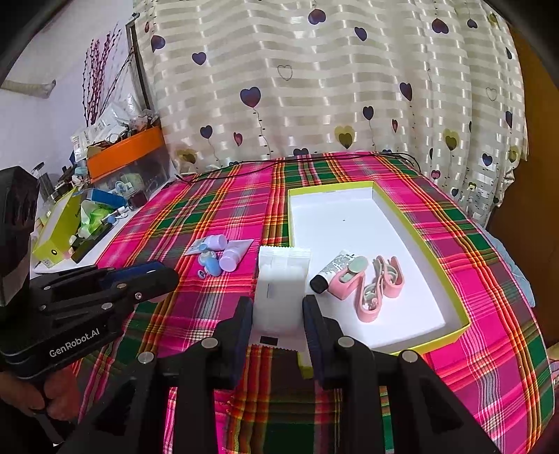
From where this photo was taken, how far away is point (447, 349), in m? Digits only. 0.133
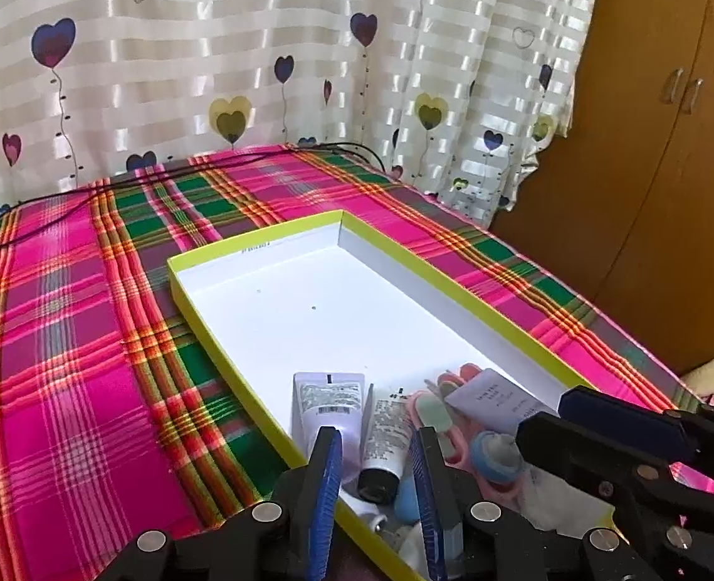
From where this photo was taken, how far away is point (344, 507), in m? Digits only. 0.128
